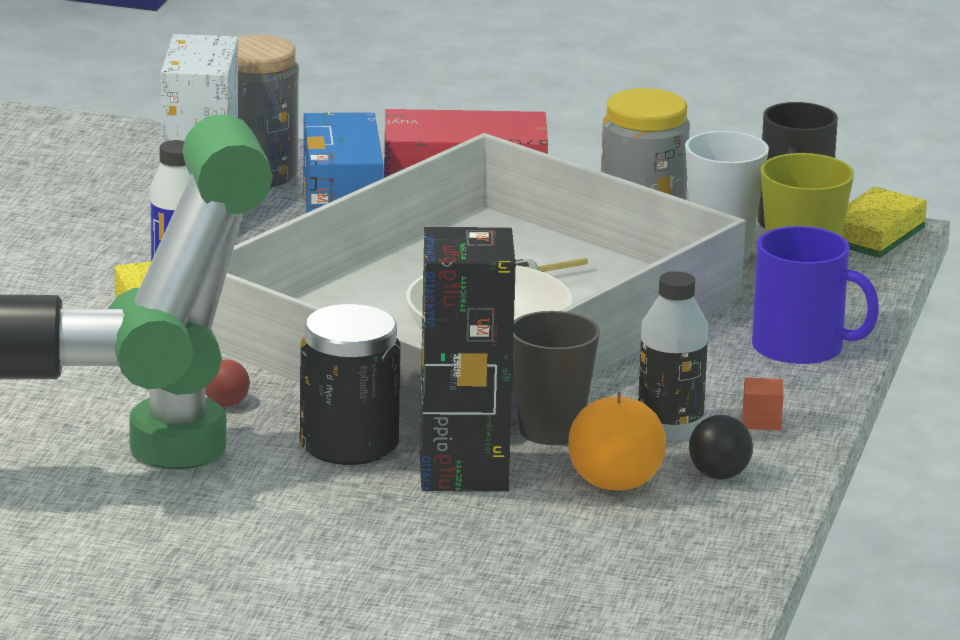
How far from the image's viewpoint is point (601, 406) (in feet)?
11.45

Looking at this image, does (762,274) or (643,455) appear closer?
(643,455)

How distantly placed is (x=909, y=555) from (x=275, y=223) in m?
1.18

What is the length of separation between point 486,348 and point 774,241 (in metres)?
0.41

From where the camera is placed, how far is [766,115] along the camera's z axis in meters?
3.97

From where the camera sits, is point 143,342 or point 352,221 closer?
point 143,342

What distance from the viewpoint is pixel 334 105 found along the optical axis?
606.2cm

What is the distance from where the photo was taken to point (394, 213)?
154.15 inches

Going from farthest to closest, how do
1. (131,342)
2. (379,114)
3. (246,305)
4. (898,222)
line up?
1. (379,114)
2. (898,222)
3. (246,305)
4. (131,342)

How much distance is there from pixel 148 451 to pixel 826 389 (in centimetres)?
59.7

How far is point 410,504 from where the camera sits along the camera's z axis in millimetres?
3479

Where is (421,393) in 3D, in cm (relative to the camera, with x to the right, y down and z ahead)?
(-4.8, 6.0, 351.9)

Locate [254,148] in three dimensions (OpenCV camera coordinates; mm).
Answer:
(-180, -137, 3427)

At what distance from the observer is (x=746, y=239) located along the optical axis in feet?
12.87

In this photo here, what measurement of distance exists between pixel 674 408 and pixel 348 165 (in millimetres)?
484

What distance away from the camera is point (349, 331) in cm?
350.9

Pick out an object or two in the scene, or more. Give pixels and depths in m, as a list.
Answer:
- ball [720,447]: 3.502 m
- jar [647,139]: 3.965 m

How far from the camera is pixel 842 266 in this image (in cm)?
371.7
